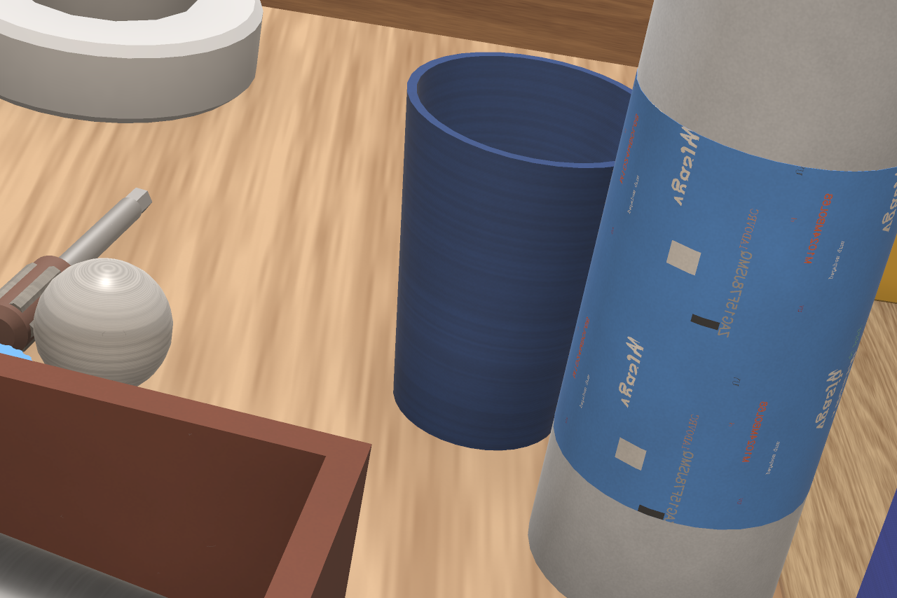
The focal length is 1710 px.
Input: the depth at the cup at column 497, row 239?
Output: 50.0 centimetres, roughly.
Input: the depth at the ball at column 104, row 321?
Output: 51.3 centimetres, roughly.
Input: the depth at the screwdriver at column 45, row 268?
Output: 56.3 centimetres, roughly.
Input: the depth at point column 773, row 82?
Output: 40.0 centimetres, roughly.
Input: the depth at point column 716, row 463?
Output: 45.2 centimetres, roughly.
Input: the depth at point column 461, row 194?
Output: 49.7 centimetres, roughly.
